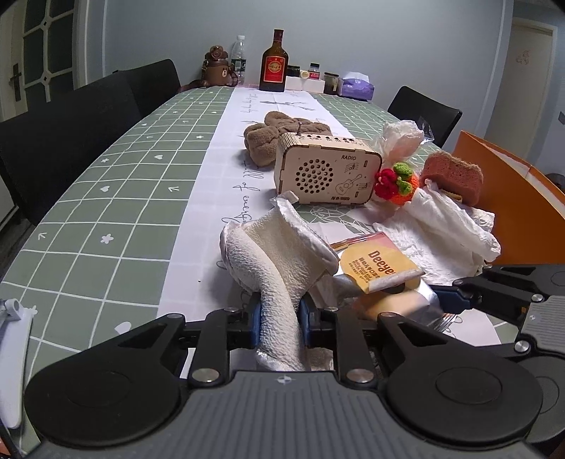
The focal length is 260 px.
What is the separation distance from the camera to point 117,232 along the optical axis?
226 millimetres

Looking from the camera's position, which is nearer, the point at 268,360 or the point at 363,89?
the point at 268,360

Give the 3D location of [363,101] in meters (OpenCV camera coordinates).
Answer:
(0.345, -0.577, 0.995)

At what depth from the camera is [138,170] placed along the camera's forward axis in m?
0.32

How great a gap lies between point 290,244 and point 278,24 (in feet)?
3.68

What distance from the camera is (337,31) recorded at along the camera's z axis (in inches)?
34.27

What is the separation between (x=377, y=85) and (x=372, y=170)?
1.05 metres

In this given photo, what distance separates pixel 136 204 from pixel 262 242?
0.625 feet

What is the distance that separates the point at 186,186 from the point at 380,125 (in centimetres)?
61.6

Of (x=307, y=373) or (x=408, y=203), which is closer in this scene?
(x=307, y=373)

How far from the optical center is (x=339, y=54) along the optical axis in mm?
941

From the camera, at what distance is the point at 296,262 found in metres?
0.14

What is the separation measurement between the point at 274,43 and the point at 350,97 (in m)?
0.41

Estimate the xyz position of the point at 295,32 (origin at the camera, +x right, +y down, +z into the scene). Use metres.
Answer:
(0.051, -0.856, 0.867)

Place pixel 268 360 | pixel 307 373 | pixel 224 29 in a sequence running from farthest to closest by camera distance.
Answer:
pixel 224 29, pixel 268 360, pixel 307 373

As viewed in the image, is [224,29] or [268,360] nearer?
[268,360]

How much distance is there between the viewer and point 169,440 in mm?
36

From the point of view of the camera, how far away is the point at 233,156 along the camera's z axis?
0.38m

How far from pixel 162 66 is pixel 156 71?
0.09 meters

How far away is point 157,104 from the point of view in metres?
0.62

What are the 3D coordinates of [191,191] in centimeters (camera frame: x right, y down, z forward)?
(-10.9, -5.2, 29.5)

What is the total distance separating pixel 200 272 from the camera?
0.20 meters

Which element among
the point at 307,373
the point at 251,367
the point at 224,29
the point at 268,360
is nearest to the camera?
the point at 307,373
